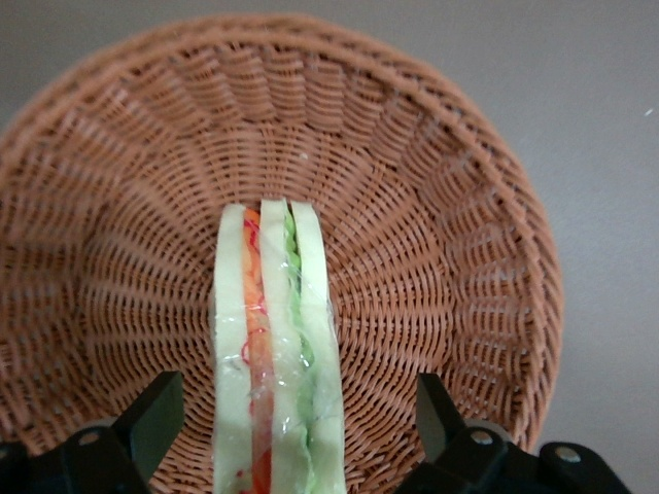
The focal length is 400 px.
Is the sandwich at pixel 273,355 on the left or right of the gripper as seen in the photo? left
